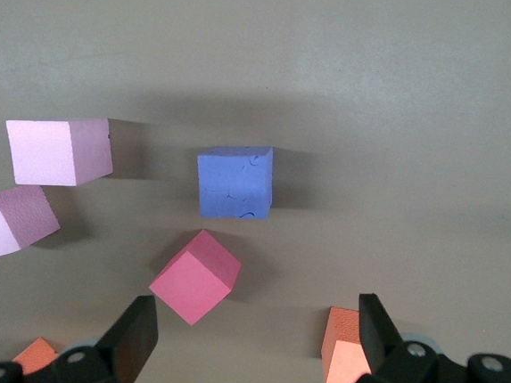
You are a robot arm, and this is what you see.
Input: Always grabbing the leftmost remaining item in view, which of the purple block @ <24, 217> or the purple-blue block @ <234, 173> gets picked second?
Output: The purple-blue block.
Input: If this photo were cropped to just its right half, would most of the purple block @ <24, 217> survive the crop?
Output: No.
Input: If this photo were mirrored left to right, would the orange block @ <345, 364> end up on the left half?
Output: Yes.
